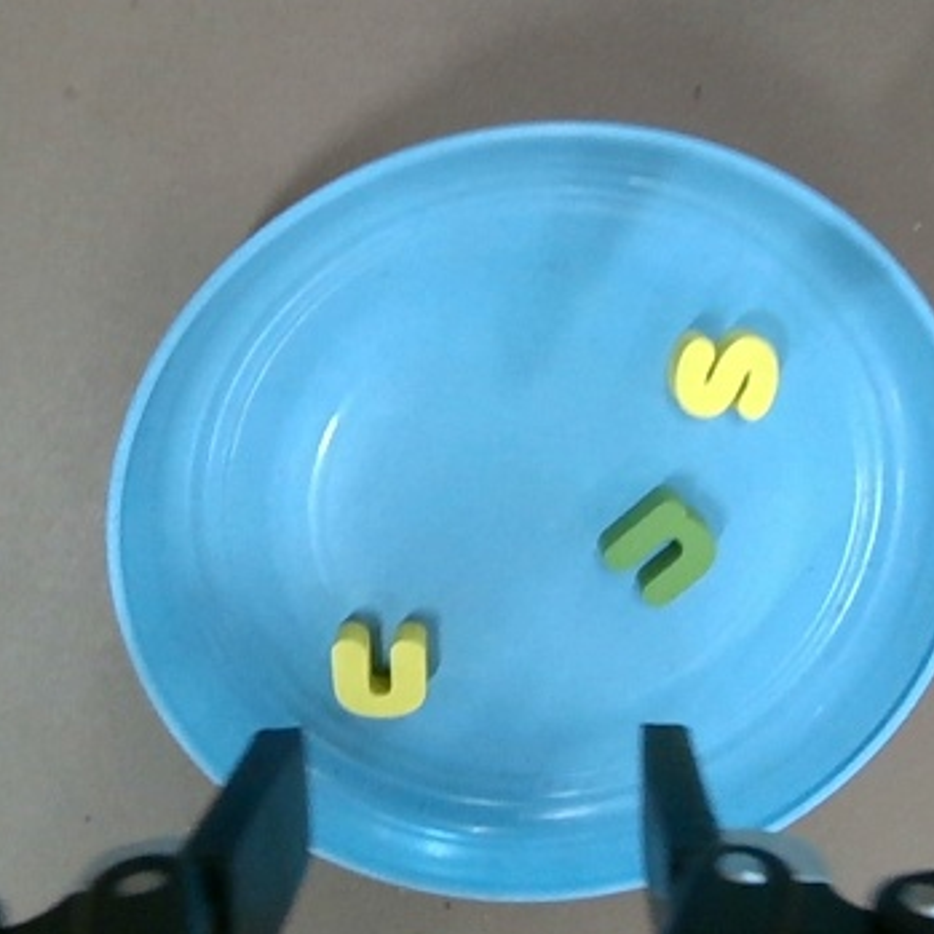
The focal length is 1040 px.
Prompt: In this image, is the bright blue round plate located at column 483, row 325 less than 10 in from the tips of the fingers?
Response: Yes

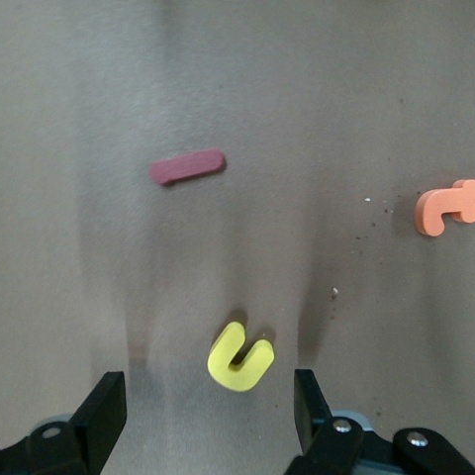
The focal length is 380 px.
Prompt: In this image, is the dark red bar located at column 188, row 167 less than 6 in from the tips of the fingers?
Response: Yes

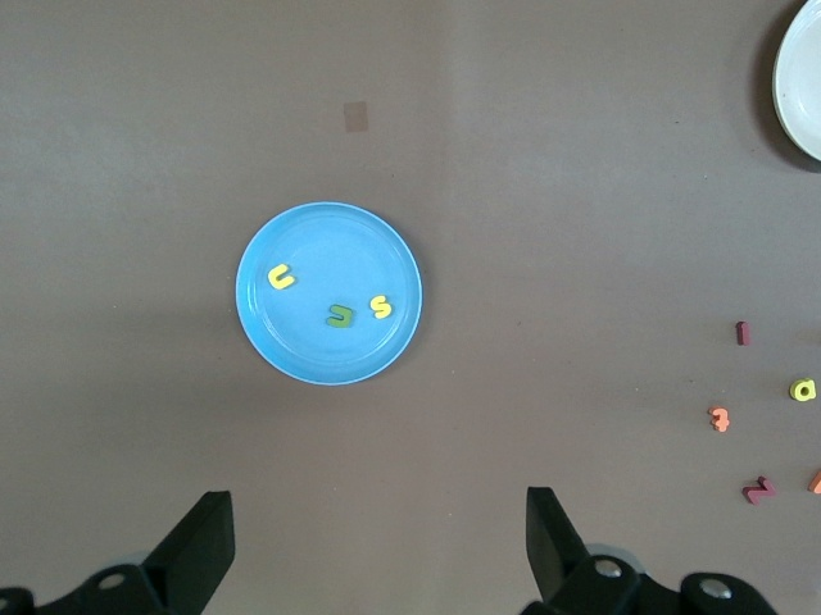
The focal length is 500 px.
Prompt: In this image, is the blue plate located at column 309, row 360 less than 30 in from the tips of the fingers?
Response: Yes

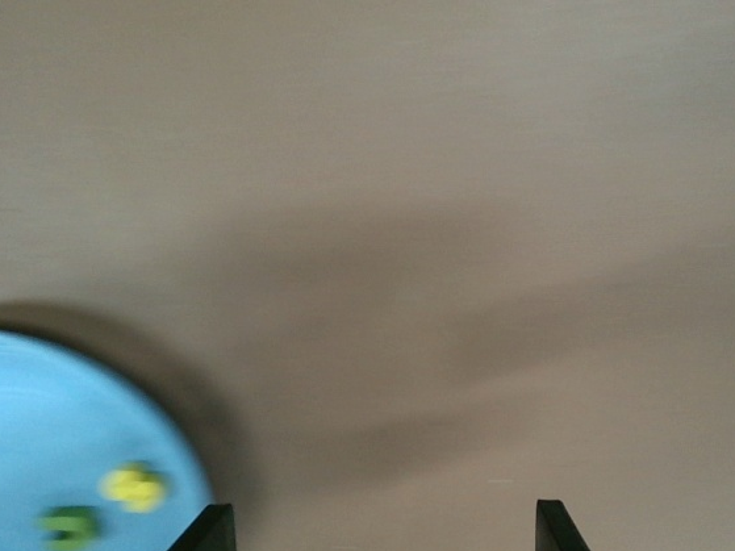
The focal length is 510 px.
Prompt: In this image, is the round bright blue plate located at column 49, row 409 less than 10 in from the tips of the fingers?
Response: Yes

